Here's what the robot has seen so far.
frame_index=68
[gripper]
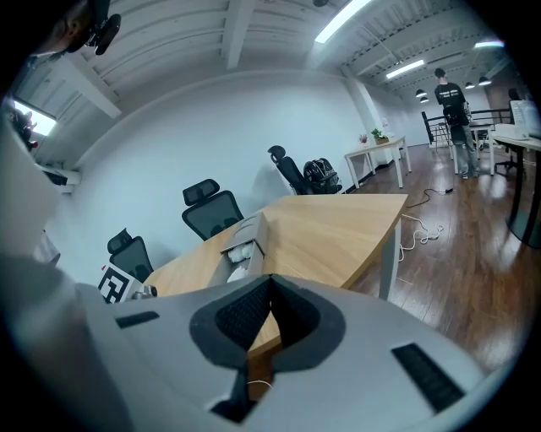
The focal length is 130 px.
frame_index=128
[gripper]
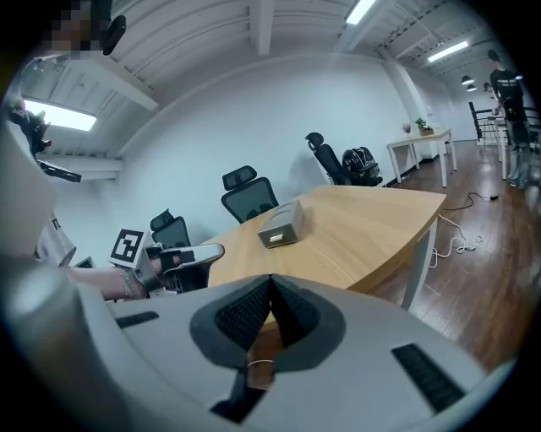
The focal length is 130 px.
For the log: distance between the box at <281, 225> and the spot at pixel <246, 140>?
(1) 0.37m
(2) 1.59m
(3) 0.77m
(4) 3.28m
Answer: (2)
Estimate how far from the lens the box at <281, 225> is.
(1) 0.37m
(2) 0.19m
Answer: (1)
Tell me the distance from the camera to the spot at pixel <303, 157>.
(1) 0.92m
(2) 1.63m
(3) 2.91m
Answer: (2)
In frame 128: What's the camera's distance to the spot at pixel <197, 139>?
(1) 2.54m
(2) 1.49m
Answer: (2)
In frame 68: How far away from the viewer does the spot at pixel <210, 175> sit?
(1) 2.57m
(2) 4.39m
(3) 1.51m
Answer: (3)
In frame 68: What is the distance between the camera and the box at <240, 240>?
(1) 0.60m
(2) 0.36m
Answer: (2)
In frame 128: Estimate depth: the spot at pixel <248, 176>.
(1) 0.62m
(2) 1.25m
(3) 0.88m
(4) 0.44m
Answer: (2)
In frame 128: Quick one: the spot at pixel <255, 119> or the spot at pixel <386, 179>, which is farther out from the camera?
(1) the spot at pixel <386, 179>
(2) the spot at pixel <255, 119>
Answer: (1)
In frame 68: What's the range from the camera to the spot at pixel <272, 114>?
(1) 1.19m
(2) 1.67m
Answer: (2)
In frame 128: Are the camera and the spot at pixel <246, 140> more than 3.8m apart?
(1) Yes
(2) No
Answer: (2)
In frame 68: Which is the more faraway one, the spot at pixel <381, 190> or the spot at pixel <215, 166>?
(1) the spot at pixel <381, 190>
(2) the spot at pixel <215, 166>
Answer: (1)
